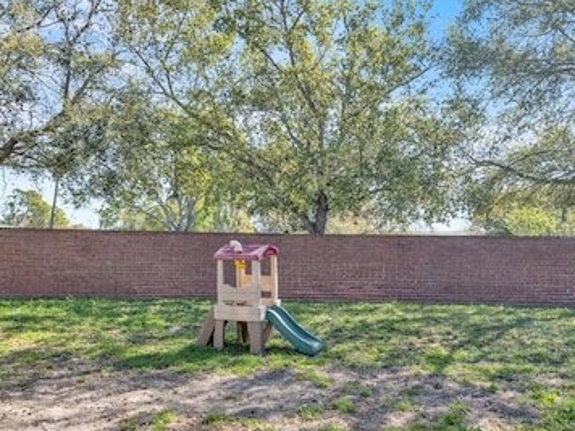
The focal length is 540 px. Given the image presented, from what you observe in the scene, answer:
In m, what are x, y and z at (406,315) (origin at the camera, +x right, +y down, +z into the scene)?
(2.04, 1.70, 9.05)

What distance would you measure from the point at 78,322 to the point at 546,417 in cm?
704

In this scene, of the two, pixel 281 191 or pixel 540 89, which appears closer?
pixel 540 89

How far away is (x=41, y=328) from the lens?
27.7ft

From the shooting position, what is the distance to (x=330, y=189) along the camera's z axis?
11.7 meters

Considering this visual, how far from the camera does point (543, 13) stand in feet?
31.6

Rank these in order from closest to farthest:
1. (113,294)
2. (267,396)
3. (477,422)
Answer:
1. (477,422)
2. (267,396)
3. (113,294)

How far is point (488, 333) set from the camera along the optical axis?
7.51 metres

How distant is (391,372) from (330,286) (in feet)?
17.1

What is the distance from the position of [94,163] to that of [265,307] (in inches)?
248

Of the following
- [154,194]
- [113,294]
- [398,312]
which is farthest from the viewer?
[154,194]

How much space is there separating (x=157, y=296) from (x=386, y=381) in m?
6.77

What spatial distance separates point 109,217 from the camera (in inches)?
917

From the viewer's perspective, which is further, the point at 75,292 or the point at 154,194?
the point at 154,194

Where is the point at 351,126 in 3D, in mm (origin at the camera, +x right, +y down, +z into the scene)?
(1424, -1955, 11593)

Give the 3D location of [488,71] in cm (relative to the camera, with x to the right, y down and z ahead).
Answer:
(398, -284, 1003)

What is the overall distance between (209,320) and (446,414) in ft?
11.5

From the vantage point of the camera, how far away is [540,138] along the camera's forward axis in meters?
10.3

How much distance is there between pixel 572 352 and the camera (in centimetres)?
634

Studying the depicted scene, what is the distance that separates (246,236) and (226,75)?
3944 millimetres

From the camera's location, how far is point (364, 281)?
10.8 meters

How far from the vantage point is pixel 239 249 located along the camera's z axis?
273 inches

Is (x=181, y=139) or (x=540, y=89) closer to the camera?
(x=540, y=89)
